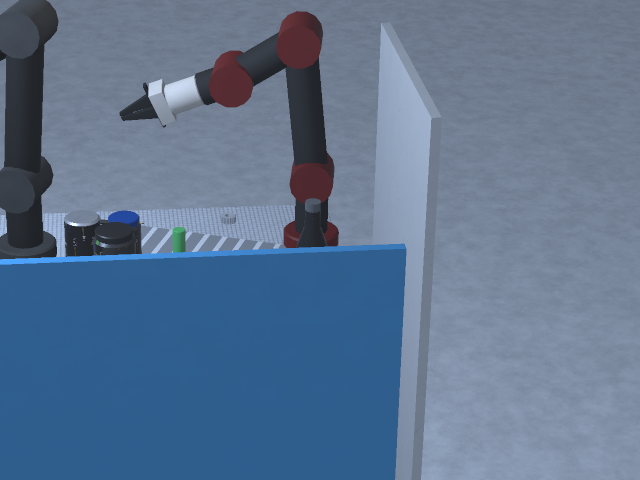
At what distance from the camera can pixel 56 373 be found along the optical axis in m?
2.808

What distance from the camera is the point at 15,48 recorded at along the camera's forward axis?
10.476ft

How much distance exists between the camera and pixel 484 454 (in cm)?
412.6

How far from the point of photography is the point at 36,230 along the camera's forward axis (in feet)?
11.148

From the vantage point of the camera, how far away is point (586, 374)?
449.7 cm

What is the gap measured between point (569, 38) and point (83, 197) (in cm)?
256.6

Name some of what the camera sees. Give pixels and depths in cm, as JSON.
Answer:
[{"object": "can", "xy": [80, 232], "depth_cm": 334.5}]

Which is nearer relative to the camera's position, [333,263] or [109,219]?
[333,263]

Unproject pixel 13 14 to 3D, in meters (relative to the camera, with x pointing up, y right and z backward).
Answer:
(0.434, -0.590, -3.163)

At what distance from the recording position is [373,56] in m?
6.821

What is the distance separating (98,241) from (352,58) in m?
3.711

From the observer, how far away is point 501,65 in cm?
675.5

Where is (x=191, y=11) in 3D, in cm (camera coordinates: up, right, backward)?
(101.6, -57.1, -731.2)

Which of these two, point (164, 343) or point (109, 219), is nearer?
point (164, 343)

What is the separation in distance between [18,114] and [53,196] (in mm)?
2233

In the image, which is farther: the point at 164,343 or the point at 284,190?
the point at 284,190

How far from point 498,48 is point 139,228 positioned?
12.633ft

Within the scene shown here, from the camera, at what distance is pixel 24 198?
10.929ft
